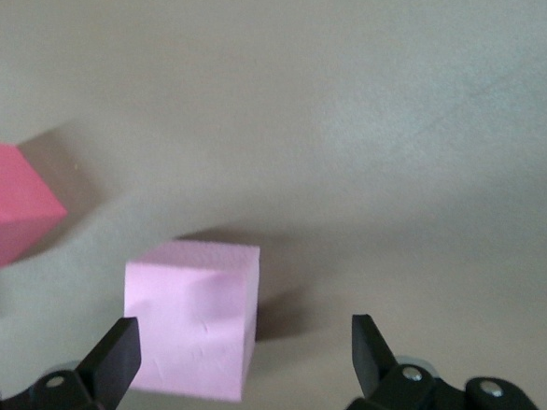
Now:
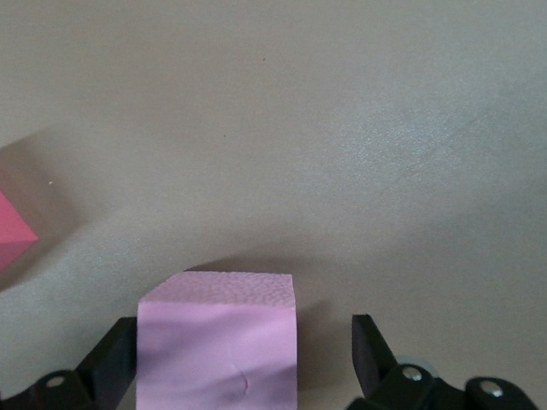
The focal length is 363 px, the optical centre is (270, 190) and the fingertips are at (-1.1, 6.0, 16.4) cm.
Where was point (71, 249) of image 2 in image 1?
[94, 222]
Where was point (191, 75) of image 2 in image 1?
[192, 74]
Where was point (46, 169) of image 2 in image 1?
[72, 155]
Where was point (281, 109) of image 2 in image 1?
[269, 106]
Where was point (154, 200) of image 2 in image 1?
[161, 182]
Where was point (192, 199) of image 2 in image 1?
[192, 182]
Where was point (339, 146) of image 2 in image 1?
[320, 139]
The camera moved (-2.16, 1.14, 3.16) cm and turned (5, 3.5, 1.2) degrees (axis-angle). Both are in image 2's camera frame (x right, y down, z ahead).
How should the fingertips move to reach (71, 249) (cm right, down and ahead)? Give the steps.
Same point in image 1: (94, 222)
Lens distortion: small, but the parallax is too slight for a reliable depth
Depth by eye ≈ 19.9 cm
Right of the camera ≈ -11.1 cm
Down from the camera ≈ 3.3 cm
Offset = (right, down, depth) - fingertips = (-11.1, 3.3, 19.9) - (-1.1, 6.0, 16.4) = (-10.0, -2.7, 3.5) cm
Would closing now pinch that exact spot? no
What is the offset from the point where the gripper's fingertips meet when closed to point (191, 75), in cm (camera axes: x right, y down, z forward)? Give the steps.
Same point in image 1: (192, 74)
Lens distortion: small
Without the rotation = (192, 74) rotated by (-5, -3.5, -1.2) degrees = (169, 108)
Shift in y = 108 - 75 = 33 px
Pixels from centre = 108 - 190 = -82 px
Depth = (focal length · move down - pixels from centre · move ahead) / shift = (363 · 1.14 - (-82) · 3.16) / 33 = (413.82 - (-259.12)) / 33 = 672.94 / 33 = 20.4 cm
Right of the camera = (x - centre x) · depth / focal length = (191 - 270) · 20.4 / 363 = -4.4 cm
Down from the camera = (y - centre y) · depth / focal length = (75 - 190) · 20.4 / 363 = -6.5 cm
Offset = (right, down, depth) - fingertips = (-4.4, -6.5, 20.4) - (-1.1, 6.0, 16.4) = (-3.3, -12.5, 4.0) cm
Would closing now pinch that exact spot? no
